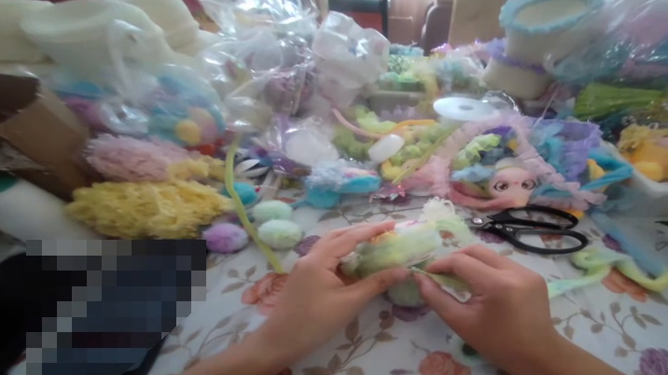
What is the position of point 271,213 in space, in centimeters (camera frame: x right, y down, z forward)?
(-6.4, 4.0, 34.3)

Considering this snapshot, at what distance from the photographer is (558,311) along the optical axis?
0.198 metres

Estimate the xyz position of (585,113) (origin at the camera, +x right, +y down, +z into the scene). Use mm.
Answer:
(374, -154, 407)

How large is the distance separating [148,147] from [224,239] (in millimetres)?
135

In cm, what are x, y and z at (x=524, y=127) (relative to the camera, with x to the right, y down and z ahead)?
(23.7, -10.5, 35.6)

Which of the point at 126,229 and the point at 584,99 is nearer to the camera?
the point at 126,229

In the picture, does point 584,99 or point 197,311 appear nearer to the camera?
point 197,311

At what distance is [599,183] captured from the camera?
0.929 ft

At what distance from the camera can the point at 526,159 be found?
12.90 inches

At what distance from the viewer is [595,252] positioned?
0.243 meters

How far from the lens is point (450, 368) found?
175 mm

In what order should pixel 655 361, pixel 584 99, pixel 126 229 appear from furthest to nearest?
pixel 584 99 > pixel 126 229 > pixel 655 361

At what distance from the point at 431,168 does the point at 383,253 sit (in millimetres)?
185

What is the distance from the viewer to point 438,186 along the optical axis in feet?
1.117

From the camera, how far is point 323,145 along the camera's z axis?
0.444m

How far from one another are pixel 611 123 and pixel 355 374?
54.5 cm

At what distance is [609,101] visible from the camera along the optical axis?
0.382m

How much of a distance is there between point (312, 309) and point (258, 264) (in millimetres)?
133

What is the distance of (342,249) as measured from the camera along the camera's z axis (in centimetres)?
21.6

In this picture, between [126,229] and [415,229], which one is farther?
[126,229]

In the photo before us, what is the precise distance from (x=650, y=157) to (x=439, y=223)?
0.298 meters

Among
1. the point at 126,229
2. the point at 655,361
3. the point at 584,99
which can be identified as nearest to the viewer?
the point at 655,361

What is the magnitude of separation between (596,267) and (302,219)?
0.330m
